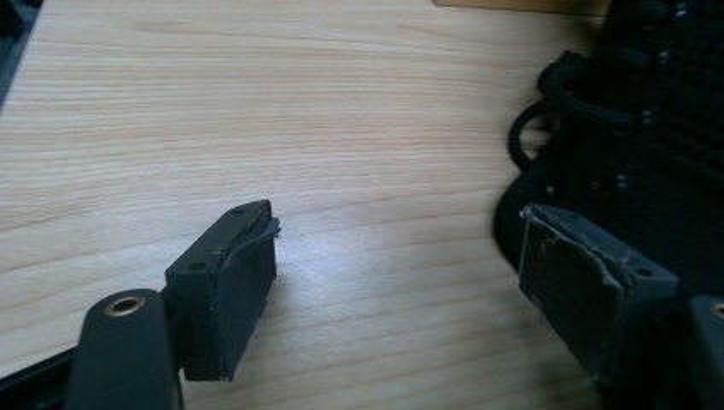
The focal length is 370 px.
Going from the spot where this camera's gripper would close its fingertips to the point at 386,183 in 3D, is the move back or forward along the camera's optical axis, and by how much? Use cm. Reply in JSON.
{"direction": "forward", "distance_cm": 2.3}

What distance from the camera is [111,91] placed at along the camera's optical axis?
0.139m

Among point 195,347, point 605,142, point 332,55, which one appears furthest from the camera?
point 332,55

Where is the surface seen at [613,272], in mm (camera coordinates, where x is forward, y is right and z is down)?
(67, 46, 12)

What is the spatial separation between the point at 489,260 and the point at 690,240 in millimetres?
53

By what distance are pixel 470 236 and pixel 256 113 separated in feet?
0.304

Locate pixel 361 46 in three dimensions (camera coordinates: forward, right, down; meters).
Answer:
(0.172, -0.001, -0.074)

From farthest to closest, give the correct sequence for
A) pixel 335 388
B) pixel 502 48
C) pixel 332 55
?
pixel 502 48, pixel 332 55, pixel 335 388

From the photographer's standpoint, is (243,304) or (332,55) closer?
(243,304)

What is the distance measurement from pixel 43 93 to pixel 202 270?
4.89 inches

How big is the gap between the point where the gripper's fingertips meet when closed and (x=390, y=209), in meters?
0.019

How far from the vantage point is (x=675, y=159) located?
0.354 feet

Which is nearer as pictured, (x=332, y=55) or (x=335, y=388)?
(x=335, y=388)

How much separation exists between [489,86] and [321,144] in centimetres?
8.7

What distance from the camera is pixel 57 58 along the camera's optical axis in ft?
0.468

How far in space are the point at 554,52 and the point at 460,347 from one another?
164 millimetres

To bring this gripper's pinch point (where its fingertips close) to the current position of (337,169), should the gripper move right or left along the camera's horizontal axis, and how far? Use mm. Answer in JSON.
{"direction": "left", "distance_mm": 19}

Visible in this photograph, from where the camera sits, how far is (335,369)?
4.07 inches

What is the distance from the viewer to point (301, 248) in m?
0.119

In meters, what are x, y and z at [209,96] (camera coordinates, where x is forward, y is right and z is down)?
(0.145, -0.060, -0.043)

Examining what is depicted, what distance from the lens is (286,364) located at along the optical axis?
10.2 centimetres

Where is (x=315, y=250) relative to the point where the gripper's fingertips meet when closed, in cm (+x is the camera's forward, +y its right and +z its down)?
(0.6, -2.5, 0.7)

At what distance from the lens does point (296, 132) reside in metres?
0.142

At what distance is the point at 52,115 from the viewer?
0.130m

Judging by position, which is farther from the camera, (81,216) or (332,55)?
(332,55)

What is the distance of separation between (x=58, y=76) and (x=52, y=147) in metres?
0.035

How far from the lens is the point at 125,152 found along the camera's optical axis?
12.7 centimetres
